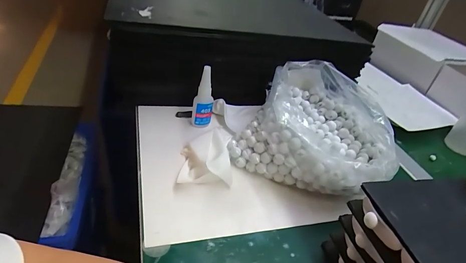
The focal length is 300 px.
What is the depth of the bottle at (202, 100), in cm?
49.5
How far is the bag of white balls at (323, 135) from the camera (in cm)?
48.2
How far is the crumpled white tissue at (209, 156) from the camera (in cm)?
43.4
